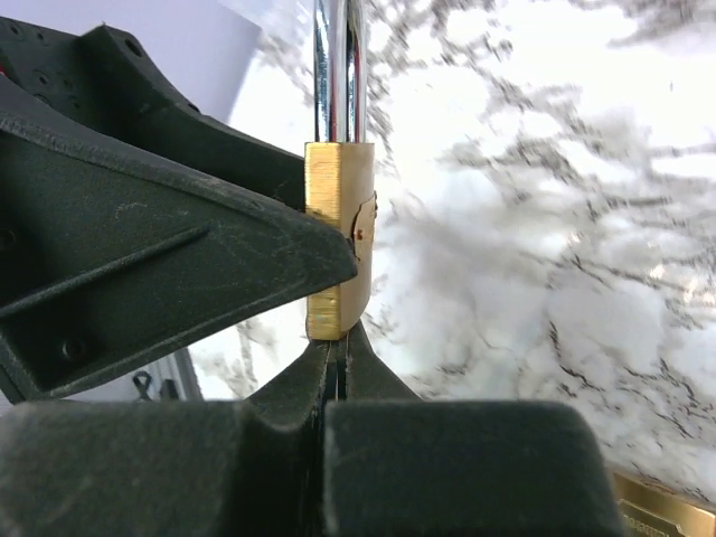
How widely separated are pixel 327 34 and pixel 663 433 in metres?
0.153

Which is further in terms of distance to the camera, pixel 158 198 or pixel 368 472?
pixel 158 198

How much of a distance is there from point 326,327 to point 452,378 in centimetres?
11.1

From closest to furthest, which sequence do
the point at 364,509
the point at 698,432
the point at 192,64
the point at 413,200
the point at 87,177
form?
the point at 364,509, the point at 87,177, the point at 698,432, the point at 413,200, the point at 192,64

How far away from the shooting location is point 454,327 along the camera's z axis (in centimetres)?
21.1

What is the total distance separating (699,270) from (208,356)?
1.365 feet

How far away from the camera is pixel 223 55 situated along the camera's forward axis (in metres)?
0.570

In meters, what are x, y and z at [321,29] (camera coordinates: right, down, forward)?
(-0.009, -0.057, 0.103)

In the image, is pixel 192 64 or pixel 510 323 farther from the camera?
pixel 192 64

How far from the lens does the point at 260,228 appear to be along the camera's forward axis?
10.1 cm

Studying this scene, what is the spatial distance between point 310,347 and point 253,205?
4.0 cm

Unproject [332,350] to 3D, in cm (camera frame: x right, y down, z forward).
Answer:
(-0.7, 2.0, 11.1)

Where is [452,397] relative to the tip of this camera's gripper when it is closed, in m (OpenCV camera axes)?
(0.048, 0.039, 0.054)

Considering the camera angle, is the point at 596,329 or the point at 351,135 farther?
the point at 596,329

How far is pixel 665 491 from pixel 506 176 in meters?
0.137

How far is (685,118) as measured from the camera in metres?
0.153

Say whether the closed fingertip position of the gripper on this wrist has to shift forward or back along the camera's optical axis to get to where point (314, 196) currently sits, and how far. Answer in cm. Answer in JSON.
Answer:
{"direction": "back", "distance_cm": 4.4}

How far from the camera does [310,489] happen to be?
0.063 m

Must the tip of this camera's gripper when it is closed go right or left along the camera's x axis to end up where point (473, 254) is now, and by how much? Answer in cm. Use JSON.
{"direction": "right", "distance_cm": 6.1}

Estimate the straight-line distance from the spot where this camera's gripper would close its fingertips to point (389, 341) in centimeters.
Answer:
9.9

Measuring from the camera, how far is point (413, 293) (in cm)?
23.8

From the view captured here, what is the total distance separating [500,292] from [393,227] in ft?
0.291

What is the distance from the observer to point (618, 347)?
0.503 feet

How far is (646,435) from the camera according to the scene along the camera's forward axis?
0.461 feet

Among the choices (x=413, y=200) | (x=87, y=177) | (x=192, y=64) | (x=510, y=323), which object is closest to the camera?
(x=87, y=177)

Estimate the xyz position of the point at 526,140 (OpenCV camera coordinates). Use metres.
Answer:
(0.077, -0.061, 0.203)

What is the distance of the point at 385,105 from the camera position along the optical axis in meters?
0.300
